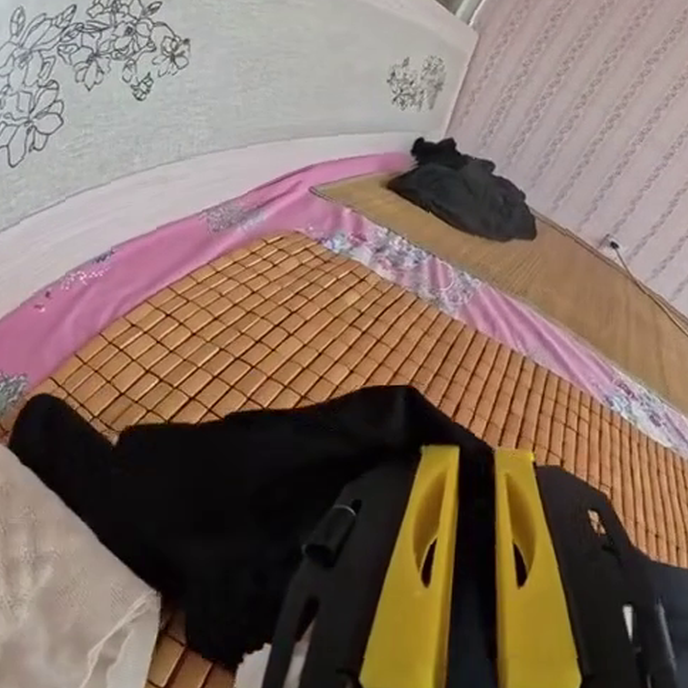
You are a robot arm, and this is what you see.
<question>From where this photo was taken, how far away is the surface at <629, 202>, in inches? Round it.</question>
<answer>54</answer>
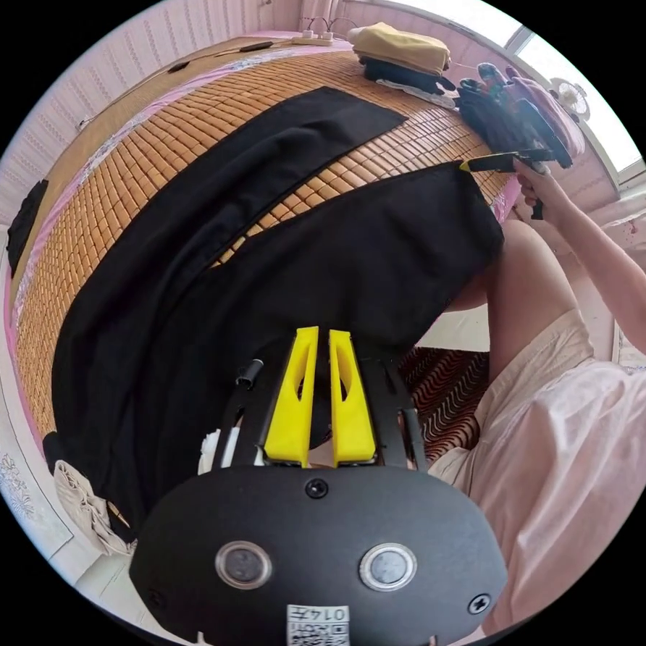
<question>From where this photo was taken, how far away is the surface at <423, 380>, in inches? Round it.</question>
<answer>19</answer>
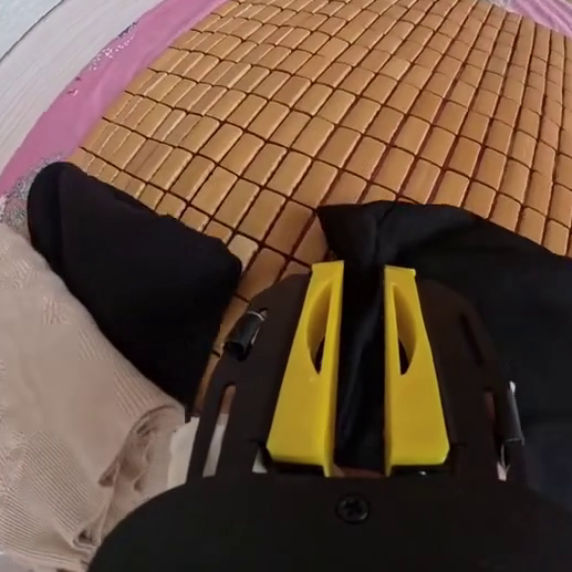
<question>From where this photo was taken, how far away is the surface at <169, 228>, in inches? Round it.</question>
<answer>7</answer>
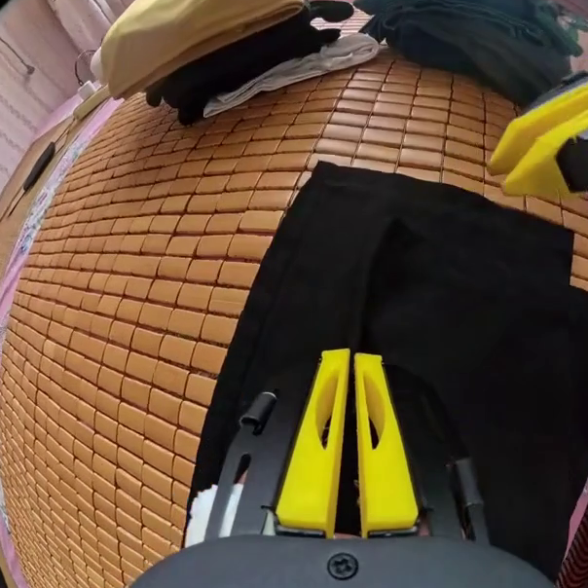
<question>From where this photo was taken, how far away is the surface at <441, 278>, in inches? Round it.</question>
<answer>8</answer>
